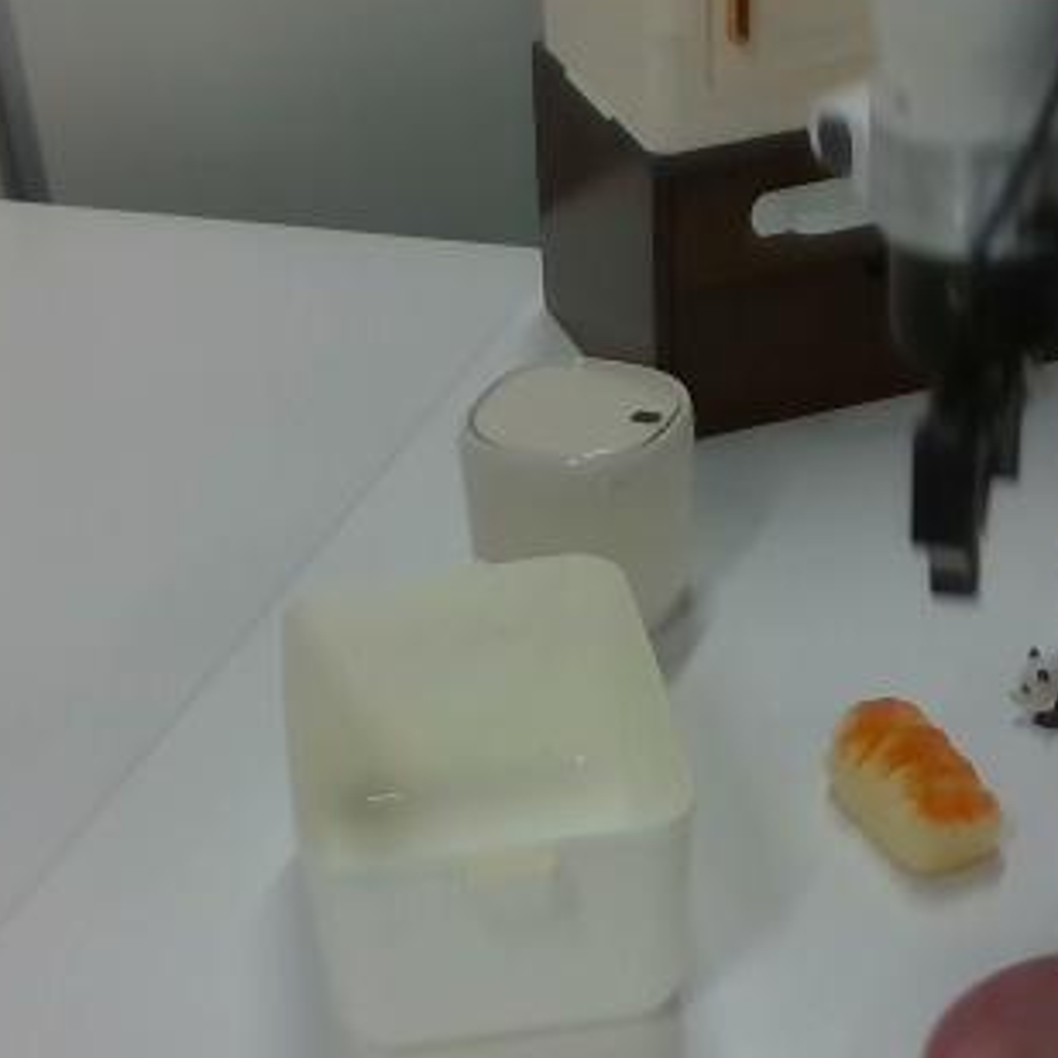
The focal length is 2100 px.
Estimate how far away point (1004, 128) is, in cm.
76.6
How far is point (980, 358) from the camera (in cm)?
84.0
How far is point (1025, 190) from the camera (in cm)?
78.3
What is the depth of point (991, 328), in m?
0.829
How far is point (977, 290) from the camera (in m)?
0.821
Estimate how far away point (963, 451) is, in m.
0.836
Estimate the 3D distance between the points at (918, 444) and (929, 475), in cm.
1.3
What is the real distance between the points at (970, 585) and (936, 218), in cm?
17.4
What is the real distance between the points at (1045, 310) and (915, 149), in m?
0.092
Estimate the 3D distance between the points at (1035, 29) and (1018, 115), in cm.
3.3
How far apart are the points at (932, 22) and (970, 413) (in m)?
0.170
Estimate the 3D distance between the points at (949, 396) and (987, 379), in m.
0.017
